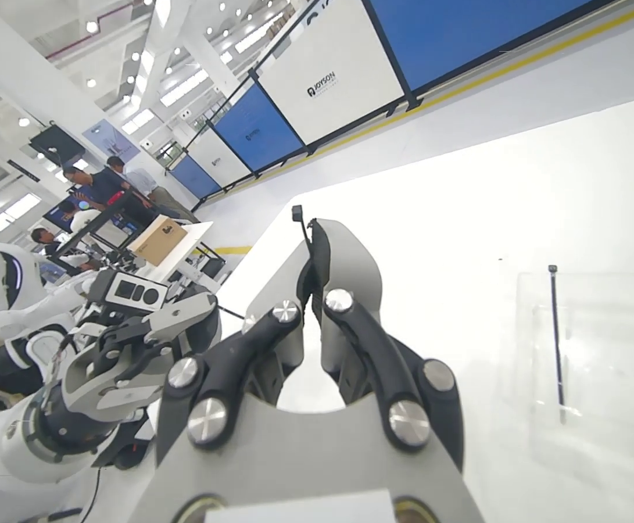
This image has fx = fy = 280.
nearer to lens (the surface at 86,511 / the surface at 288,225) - The surface at 288,225
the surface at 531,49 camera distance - 1.5 m
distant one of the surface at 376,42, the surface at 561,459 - The surface at 376,42
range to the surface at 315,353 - 0.3 m
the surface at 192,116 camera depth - 4.7 m
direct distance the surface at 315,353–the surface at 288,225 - 0.4 m
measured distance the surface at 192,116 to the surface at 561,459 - 5.9 m
